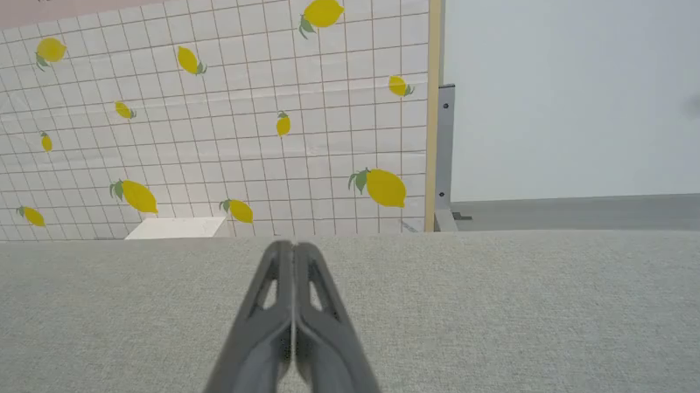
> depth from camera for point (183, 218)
Around 102 centimetres.
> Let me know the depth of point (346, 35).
Estimated at 83 centimetres.
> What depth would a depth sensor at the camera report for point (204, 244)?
45 centimetres or so.
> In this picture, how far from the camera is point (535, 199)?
The camera is 114 centimetres from point (535, 199).
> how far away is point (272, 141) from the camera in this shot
About 92 centimetres from the camera.
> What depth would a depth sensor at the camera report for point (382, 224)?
Somewhere near 99 centimetres.
